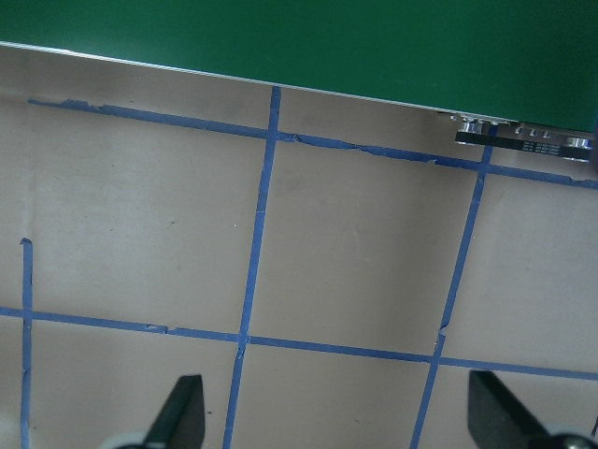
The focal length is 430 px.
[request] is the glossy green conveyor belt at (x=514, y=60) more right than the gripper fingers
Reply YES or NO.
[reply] YES
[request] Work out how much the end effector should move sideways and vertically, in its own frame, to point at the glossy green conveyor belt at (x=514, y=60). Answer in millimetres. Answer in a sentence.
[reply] In the tool frame, pointing the fingers straight at the glossy green conveyor belt at (x=514, y=60) calls for a shift of 179 mm right and 184 mm up.
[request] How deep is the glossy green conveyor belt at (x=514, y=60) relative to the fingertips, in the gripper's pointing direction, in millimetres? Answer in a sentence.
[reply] Along the gripper's pointing direction, the glossy green conveyor belt at (x=514, y=60) lies ahead of the fingertips by 244 mm.
